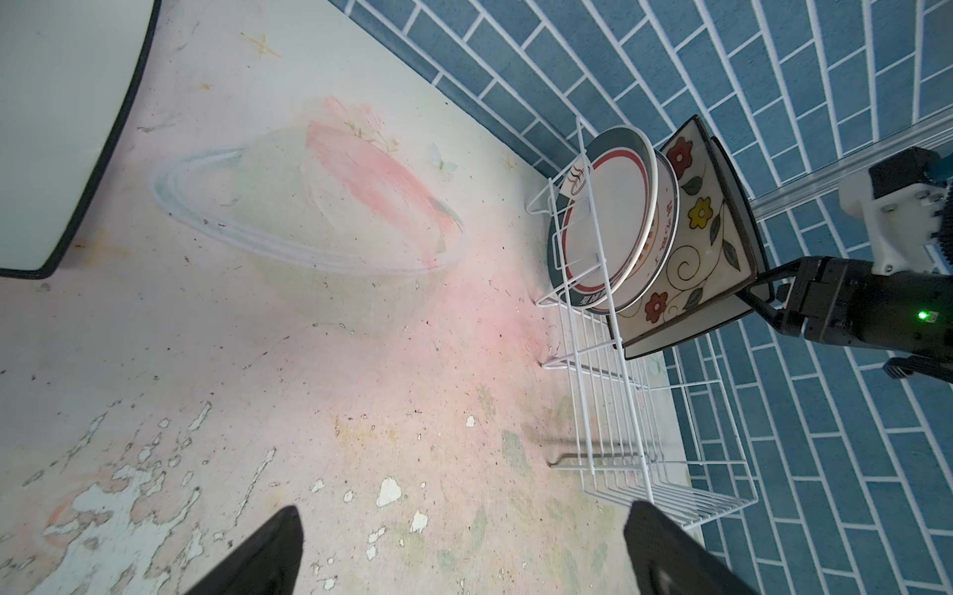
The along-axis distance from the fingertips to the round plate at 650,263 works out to 280 mm.
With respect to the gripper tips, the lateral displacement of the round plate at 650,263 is 197 mm right.
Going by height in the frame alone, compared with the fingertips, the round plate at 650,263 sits higher.
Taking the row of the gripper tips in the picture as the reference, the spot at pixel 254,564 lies below it.
